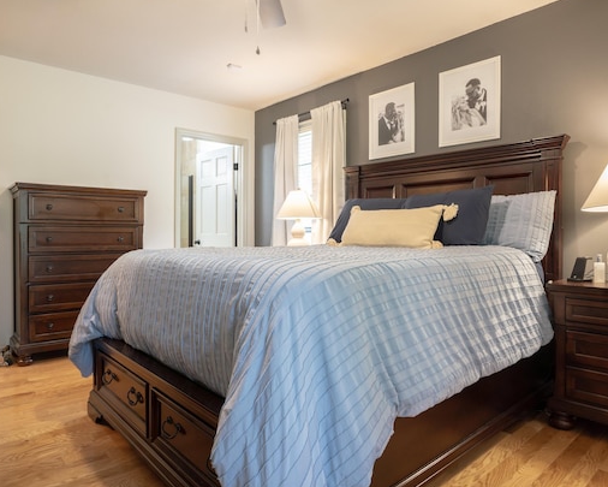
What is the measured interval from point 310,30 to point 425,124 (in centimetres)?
118

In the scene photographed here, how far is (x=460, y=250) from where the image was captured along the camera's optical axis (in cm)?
223

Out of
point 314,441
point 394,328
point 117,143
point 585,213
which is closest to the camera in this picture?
point 314,441

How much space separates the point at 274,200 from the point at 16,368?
2.81 meters

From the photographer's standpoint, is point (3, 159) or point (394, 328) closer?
point (394, 328)

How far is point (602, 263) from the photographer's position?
2277mm

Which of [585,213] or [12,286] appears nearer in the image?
[585,213]

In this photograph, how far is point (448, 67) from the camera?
3.30m

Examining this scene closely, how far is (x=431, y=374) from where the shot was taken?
142 centimetres

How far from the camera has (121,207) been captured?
353cm

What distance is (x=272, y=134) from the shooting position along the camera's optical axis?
15.7ft

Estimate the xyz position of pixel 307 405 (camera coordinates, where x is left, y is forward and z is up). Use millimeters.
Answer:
(-5, 1061, -406)

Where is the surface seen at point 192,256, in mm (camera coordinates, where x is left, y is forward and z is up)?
(468, 1729, -55)

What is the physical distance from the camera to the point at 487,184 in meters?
3.00

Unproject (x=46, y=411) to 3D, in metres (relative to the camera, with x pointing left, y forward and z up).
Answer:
(1.44, 2.25, -0.94)

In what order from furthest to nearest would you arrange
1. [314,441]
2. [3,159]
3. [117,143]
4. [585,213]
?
[117,143] > [3,159] > [585,213] > [314,441]

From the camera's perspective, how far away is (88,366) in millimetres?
2154

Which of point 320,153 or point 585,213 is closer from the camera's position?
point 585,213

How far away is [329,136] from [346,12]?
52.7 inches

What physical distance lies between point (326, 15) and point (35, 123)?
8.53ft

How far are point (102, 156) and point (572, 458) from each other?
404 centimetres

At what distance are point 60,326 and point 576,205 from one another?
378 cm

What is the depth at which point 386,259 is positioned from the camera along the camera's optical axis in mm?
1658
